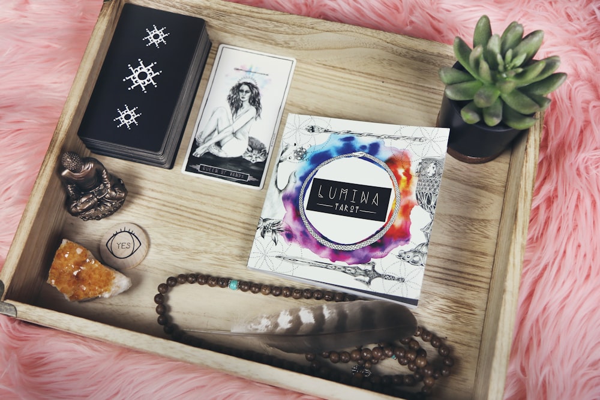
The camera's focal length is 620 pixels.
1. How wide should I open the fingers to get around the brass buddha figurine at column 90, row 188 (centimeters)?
About 4.6cm.
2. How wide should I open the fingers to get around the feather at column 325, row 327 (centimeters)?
About 3.5cm.
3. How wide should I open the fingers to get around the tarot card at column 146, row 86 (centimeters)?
About 8.3cm.
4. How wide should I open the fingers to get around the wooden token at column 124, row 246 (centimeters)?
About 4.3cm.
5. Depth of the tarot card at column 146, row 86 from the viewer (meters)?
About 0.537m.
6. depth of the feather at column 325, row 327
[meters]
About 0.482m.
